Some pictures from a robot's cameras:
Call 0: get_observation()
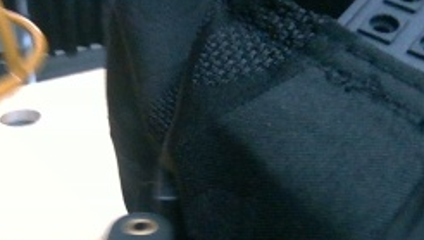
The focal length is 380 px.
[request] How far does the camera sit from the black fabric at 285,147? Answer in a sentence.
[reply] The camera's distance to the black fabric at 285,147 comes out to 2.6 in.
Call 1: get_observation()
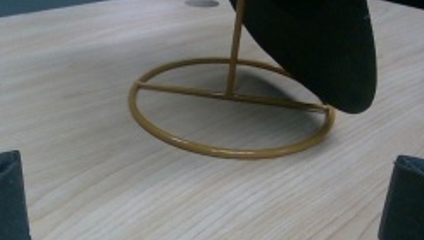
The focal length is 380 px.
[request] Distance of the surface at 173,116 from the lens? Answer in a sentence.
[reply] The z-distance from the camera to the surface at 173,116 is 10.9 in.
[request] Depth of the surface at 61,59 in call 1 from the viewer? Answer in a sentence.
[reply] The depth of the surface at 61,59 in call 1 is 14.1 in.
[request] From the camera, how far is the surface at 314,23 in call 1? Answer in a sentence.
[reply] The camera's distance to the surface at 314,23 in call 1 comes out to 9.0 in.
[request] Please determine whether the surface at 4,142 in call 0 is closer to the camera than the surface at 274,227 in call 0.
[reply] No
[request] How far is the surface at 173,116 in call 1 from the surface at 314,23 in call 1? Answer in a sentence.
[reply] The straight-line distance between the surface at 173,116 in call 1 and the surface at 314,23 in call 1 is 4.4 in.
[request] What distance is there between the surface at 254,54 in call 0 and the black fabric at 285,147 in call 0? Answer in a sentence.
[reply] The surface at 254,54 in call 0 and the black fabric at 285,147 in call 0 sit about 0.8 in from each other.
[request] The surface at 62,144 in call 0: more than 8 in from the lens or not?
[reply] Yes
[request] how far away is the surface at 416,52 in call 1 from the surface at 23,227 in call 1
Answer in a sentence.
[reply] The segment joining the surface at 23,227 in call 1 and the surface at 416,52 in call 1 has a length of 17.6 in.
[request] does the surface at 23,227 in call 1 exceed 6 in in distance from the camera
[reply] No
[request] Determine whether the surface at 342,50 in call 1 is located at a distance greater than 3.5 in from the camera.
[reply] Yes
